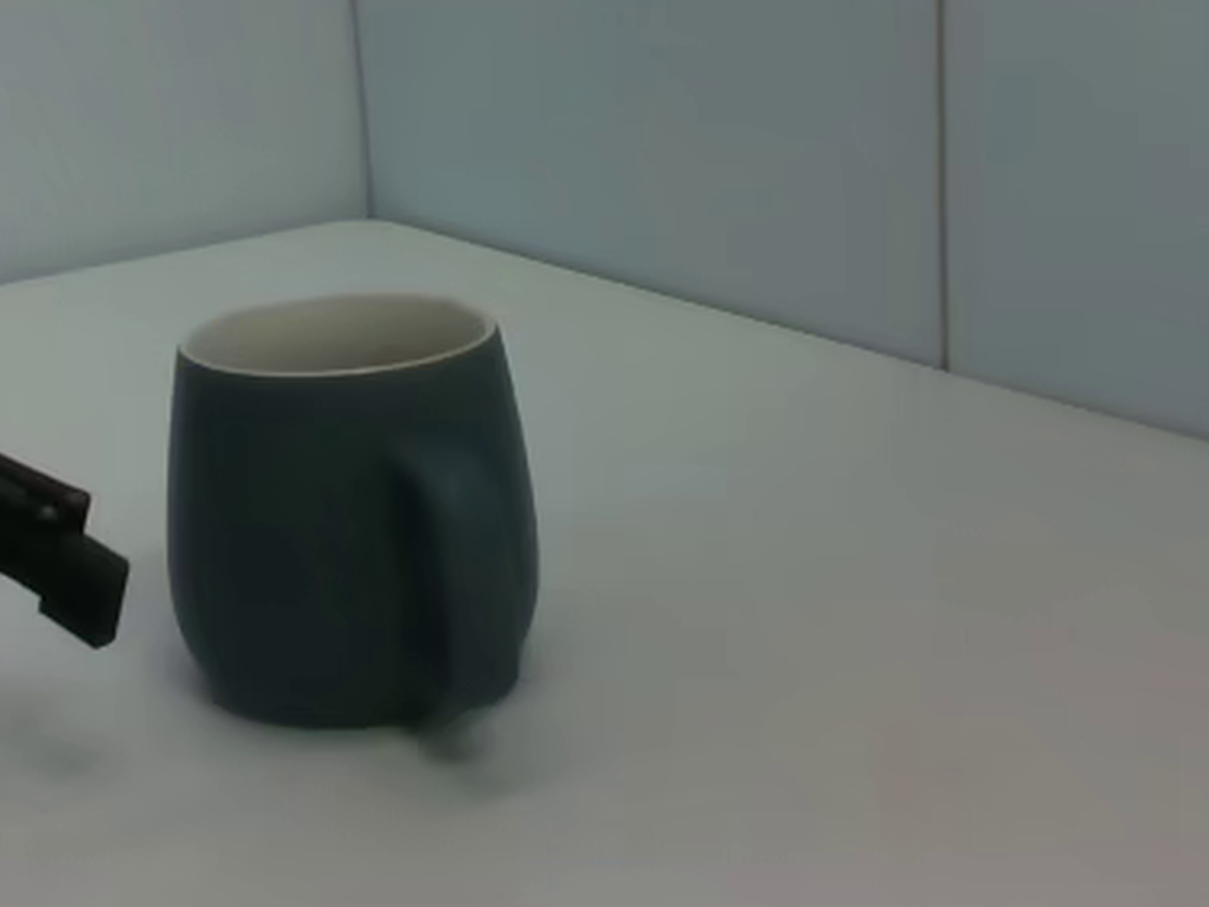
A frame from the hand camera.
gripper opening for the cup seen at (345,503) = 87 millimetres
